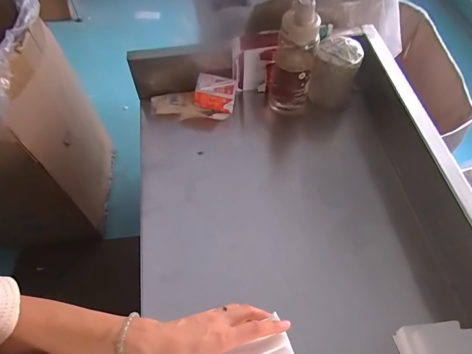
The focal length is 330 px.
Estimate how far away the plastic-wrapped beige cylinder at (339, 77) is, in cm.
66.8
